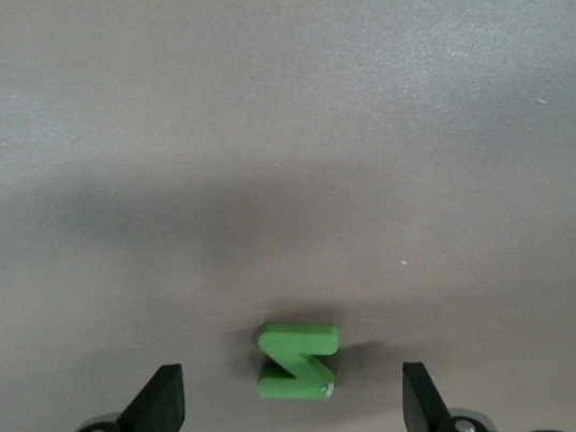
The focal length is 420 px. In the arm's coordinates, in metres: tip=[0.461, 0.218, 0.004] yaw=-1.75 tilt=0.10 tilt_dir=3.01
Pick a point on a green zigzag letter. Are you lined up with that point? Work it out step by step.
Green zigzag letter: at (297, 356)
Spot straight below the gripper: (293, 368)
Gap right in the image ≈ 0.002 m
Gap up in the image ≈ 0.006 m
Image right, in the arm's axes = (cos(yaw), sin(yaw)) = (cos(-1.75), sin(-1.75)) = (-0.178, -0.984)
Image up, in the arm's axes = (-sin(yaw), cos(yaw)) = (0.984, -0.178)
Move = gap right × image right + gap up × image up = 0.002 × (-0.178, -0.984) + 0.006 × (0.984, -0.178) = (0.006, -0.003) m
Goal = tip + move = (0.461, 0.218) + (0.006, -0.003) = (0.467, 0.215) m
Distance to move = √(0.006² + (-0.003)²) = 0.007 m
Lined up (within 0.02 m)? 0.007 < 0.02, so yes
